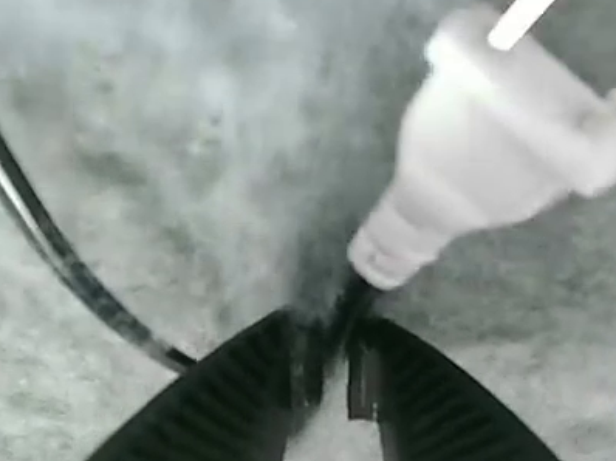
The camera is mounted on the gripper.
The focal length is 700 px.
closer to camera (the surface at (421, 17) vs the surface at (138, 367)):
The surface at (421, 17).
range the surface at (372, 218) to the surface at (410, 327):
0.027 m.
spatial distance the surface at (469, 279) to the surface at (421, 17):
0.047 m.
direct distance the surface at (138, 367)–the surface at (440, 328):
0.063 m.
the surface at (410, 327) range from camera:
0.126 m.
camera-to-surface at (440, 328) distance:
0.125 m.
